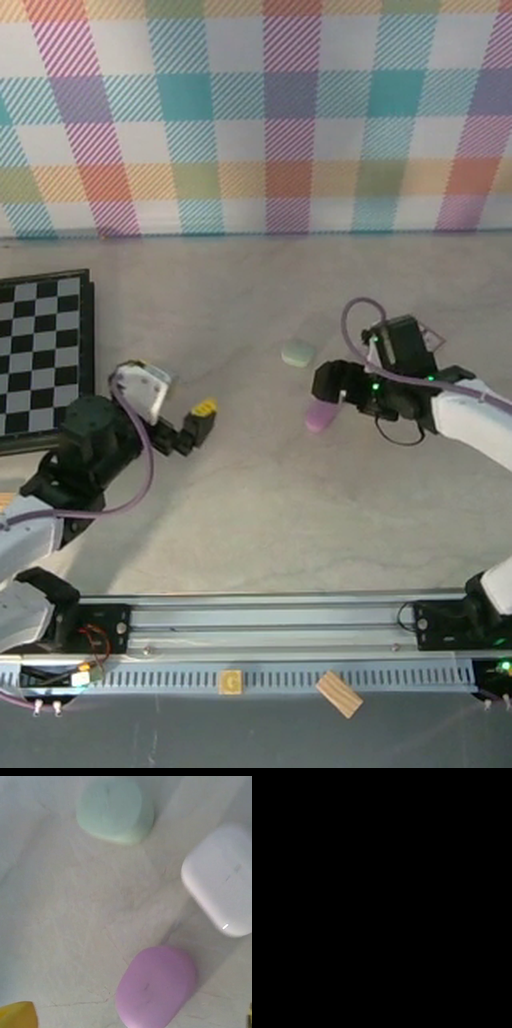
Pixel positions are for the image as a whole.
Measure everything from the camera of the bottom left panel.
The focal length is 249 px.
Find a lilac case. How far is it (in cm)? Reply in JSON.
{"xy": [156, 988], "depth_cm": 15.0}
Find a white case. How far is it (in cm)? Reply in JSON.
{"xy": [235, 879], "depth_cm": 13.1}
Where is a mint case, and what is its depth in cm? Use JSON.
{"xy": [116, 809], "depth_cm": 16.7}
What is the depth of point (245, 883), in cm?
12.9
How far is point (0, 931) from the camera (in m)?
0.28
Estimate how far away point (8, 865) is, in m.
0.27
